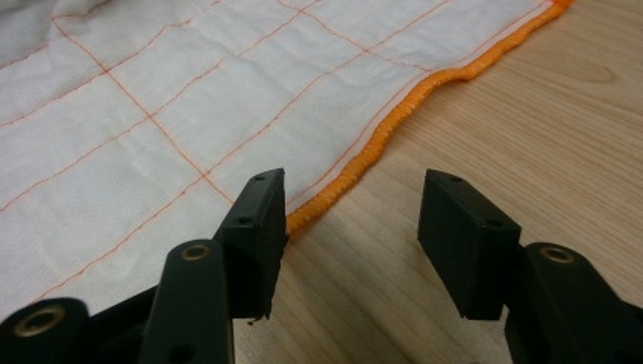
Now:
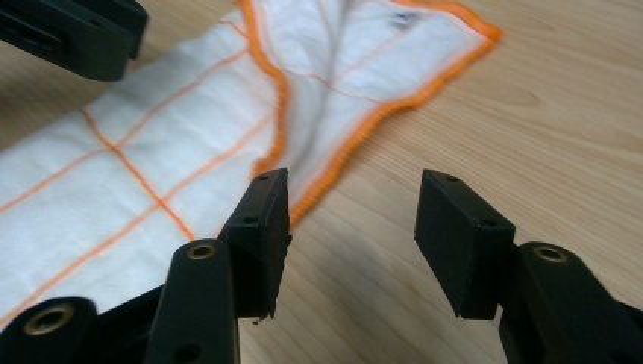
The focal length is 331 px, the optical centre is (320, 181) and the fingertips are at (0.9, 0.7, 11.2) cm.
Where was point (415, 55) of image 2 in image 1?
[470, 21]
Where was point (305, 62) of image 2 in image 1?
[345, 25]
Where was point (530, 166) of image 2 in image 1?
[602, 151]
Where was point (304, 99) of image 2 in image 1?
[344, 64]
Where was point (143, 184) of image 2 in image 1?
[183, 156]
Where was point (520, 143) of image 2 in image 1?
[592, 125]
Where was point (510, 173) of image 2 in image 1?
[579, 158]
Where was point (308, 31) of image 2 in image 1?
out of view
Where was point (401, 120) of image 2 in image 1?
[452, 93]
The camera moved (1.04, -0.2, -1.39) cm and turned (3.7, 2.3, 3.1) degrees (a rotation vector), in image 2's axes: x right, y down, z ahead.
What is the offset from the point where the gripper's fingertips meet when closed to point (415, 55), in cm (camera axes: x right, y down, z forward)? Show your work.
Same point in image 1: (470, 21)
Lens distortion: small
Corrected for the turn = (470, 21) rotated by (-3.7, -2.3, -3.1) degrees = (442, 42)
Parallax in x = 442 - 415 = 27 px
Pixels from centre = 442 - 320 = 122 px
Depth = (focal length * move right - pixels from centre * move ahead) / parallax = (331 * 1.04 - 122 * (-1.39)) / 27 = (344.24 - (-169.58)) / 27 = 513.82 / 27 = 19.0 cm
Right of the camera = (x - centre x) * depth / focal length = (415 - 320) * 19.0 / 331 = 5.5 cm
Down from the camera = (y - centre y) * depth / focal length = (55 - 181) * 19.0 / 331 = -7.2 cm
Offset = (right, down, depth) - fingertips = (5.5, -7.2, 19.0) - (0.9, 0.7, 11.2) = (4.6, -7.9, 7.8) cm
If I closed now, would that point be between the fingertips? no
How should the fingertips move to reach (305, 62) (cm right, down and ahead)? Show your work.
Same point in image 1: (345, 25)
Lens distortion: small
Corrected for the turn = (345, 25) rotated by (-3.7, -2.3, -3.1) degrees = (324, 50)
Parallax in x = 324 - 305 = 19 px
Pixels from centre = 324 - 320 = 4 px
Depth = (focal length * move right - pixels from centre * move ahead) / parallax = (331 * 1.04 - 4 * (-1.39)) / 19 = (344.24 - (-5.56)) / 19 = 349.8 / 19 = 18.4 cm
Right of the camera = (x - centre x) * depth / focal length = (305 - 320) * 18.4 / 331 = -0.8 cm
Down from the camera = (y - centre y) * depth / focal length = (62 - 181) * 18.4 / 331 = -6.6 cm
Offset = (right, down, depth) - fingertips = (-0.8, -6.6, 18.4) - (0.9, 0.7, 11.2) = (-1.7, -7.3, 7.2) cm
If I closed now, would that point be between the fingertips? no
